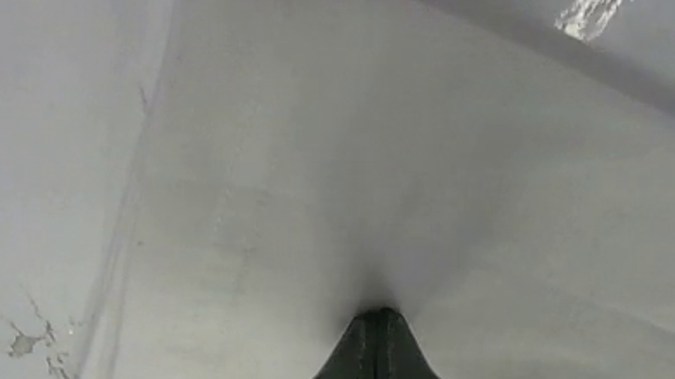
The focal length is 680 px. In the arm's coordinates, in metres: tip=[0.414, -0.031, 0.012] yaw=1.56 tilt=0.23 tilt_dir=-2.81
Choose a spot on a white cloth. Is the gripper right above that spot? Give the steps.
White cloth: pixel (634, 295)
Spot straight below the gripper: (376, 327)
Gap right in the picture ≈ 0.053 m
Gap up in the picture ≈ 0.015 m
Picture right, in the arm's axes = (cos(yaw), sin(yaw)) = (cos(1.56), sin(1.56)) = (0.011, 1.000)
Picture up, in the arm's axes = (-sin(yaw), cos(yaw)) = (-1.000, 0.011)
Move = gap right × picture right + gap up × picture up = 0.053 × (0.011, 1.000) + 0.015 × (-1.000, 0.011) = (-0.014, 0.053) m
New position = tip + move = (0.414, -0.031) + (-0.014, 0.053) = (0.400, 0.022) m
Distance to move = √((-0.014)² + 0.053²) = 0.055 m
Lined up (within 0.02 m)? 0.055 ≥ 0.02, so no
